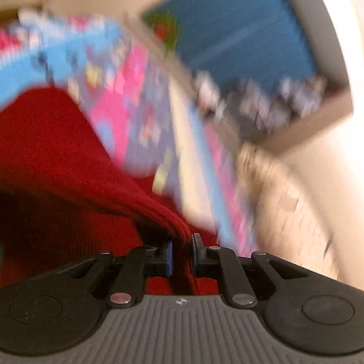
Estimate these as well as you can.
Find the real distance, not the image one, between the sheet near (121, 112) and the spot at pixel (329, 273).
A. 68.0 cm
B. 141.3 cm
B
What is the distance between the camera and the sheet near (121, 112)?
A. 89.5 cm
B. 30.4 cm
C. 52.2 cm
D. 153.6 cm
C
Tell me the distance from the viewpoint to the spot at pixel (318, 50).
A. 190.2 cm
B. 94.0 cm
A
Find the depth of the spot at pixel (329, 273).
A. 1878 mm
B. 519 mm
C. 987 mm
C
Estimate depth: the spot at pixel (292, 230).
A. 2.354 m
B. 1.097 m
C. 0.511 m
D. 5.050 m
B
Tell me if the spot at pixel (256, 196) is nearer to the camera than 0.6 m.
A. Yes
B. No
B
